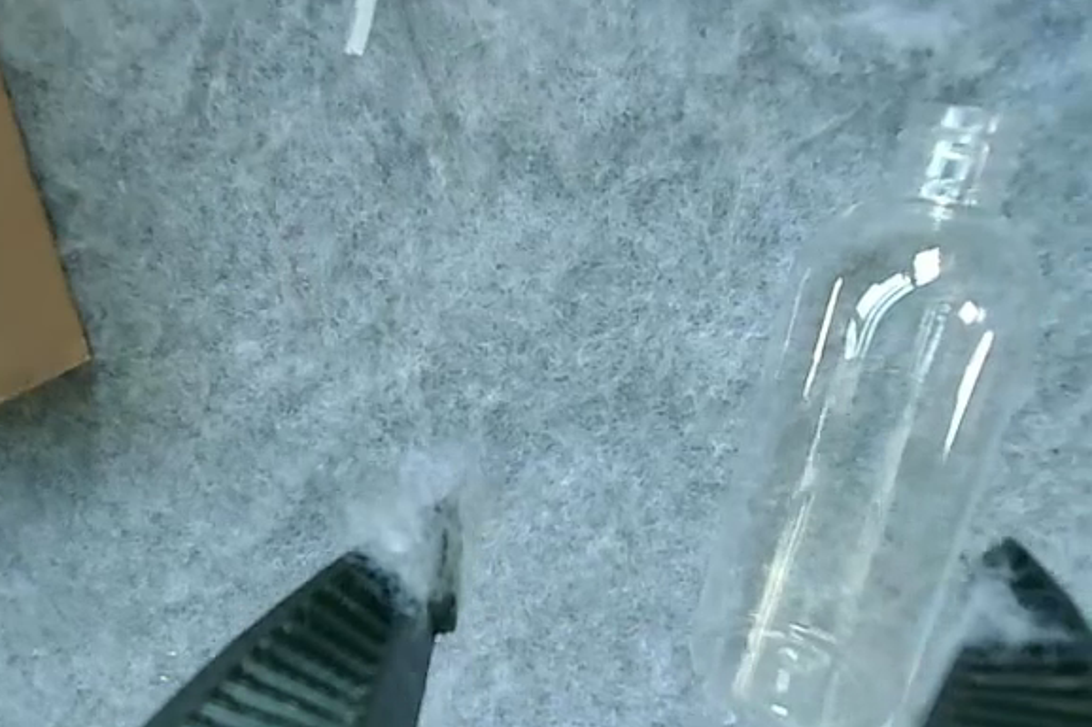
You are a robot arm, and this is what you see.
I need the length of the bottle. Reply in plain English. The length of the bottle is about 13.7 cm.
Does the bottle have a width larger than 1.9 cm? Yep
